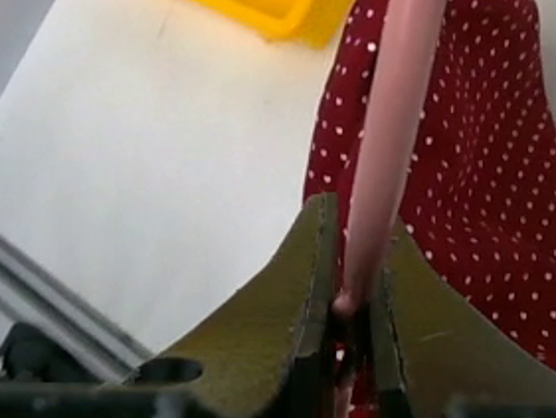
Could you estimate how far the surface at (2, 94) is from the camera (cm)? 69.5 cm
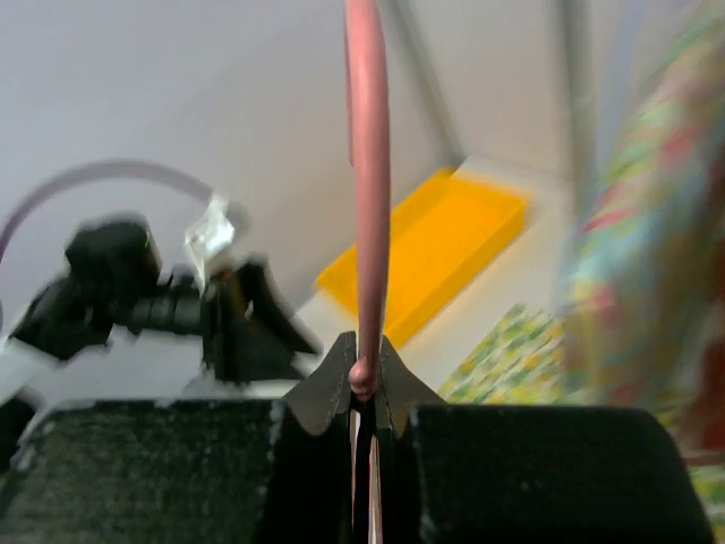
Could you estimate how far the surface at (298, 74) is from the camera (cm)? 79.7 cm
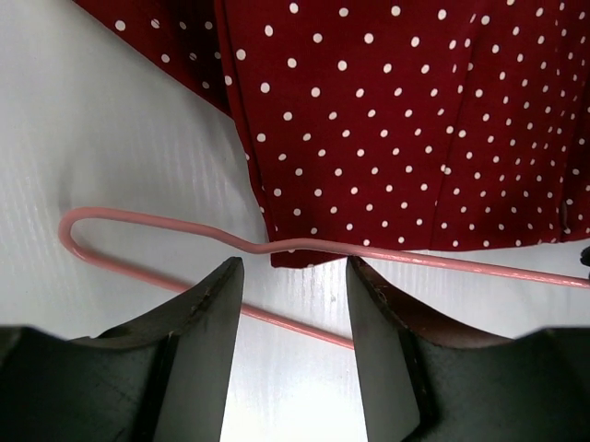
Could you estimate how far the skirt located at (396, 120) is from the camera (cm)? 14.1 cm
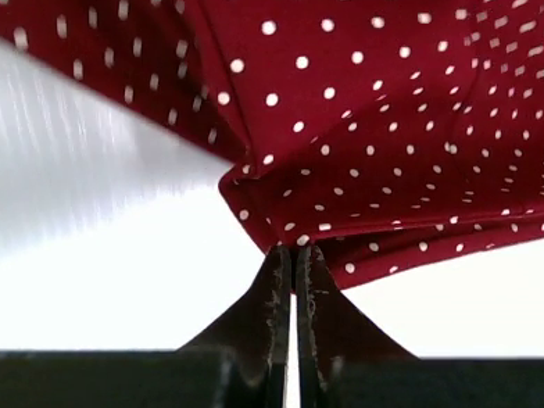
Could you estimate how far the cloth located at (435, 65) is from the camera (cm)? 18.7 cm
